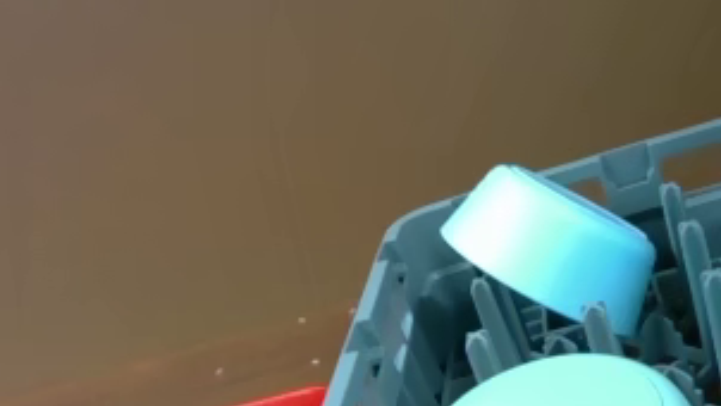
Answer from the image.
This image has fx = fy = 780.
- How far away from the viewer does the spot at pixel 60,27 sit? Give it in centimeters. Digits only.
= 63.5
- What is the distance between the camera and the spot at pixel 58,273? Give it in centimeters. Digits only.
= 71.2
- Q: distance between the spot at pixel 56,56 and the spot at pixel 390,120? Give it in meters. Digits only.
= 0.259
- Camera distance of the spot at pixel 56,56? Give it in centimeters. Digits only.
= 64.4
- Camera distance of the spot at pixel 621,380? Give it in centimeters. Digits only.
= 26.0
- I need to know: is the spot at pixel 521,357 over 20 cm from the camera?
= Yes.
